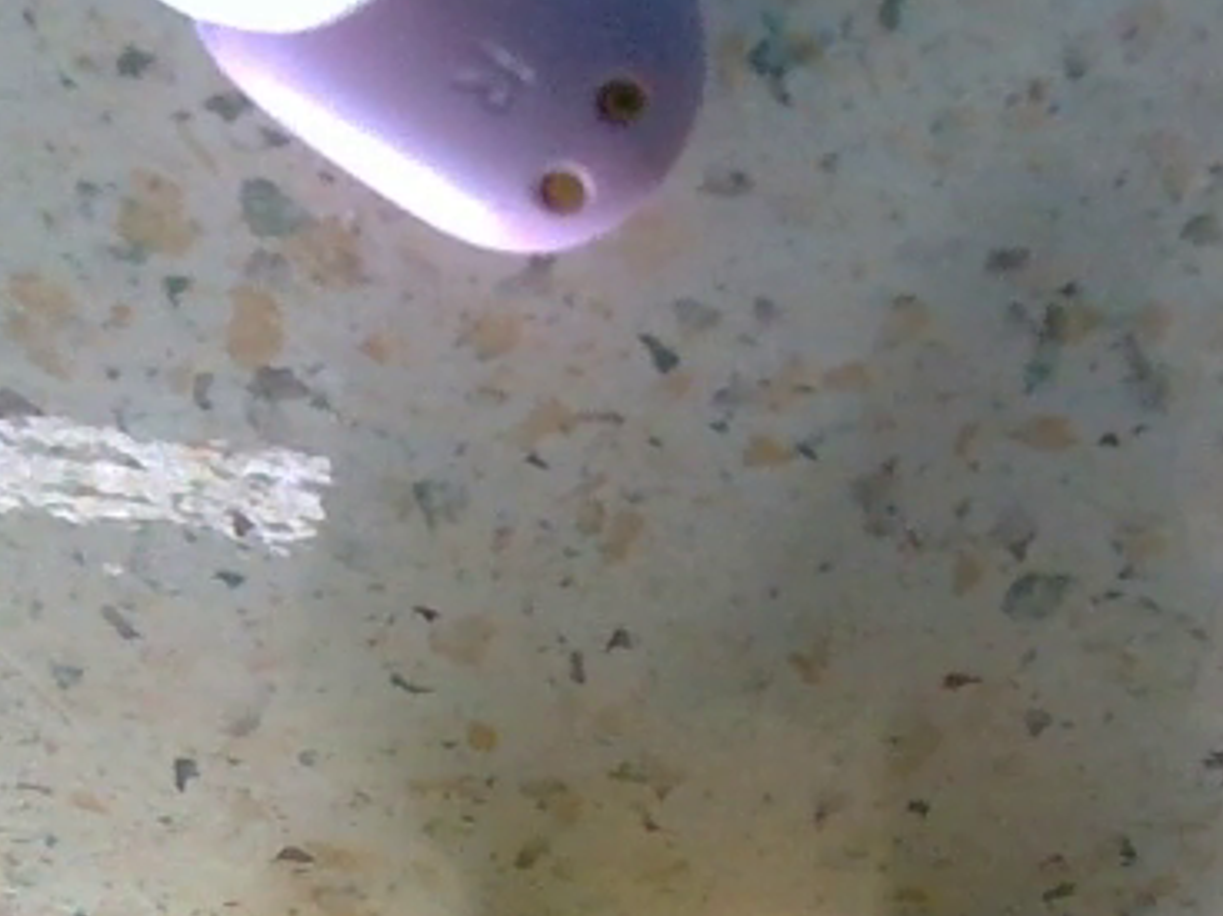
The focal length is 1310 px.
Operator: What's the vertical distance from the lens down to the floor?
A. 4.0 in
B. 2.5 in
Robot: B
